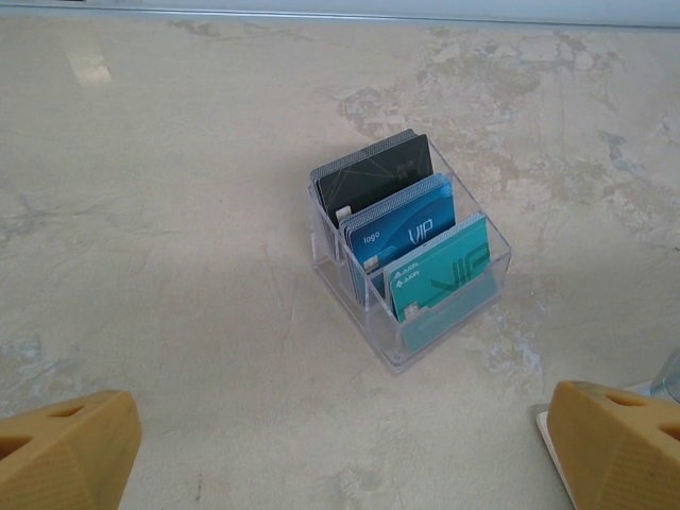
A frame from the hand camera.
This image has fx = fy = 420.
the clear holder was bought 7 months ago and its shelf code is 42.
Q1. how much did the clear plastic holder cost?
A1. i can't tell its price from the photo.

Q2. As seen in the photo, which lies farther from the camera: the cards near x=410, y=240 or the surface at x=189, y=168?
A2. The surface at x=189, y=168

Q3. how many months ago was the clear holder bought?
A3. it was bought 7 months ago.

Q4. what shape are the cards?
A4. they're rectangular with rounded corners.

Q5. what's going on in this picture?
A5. a clear plastic holder with three tiers of cards sits on a beige, marbled surface, with two yellowish gripper fingers at the bottom corners.

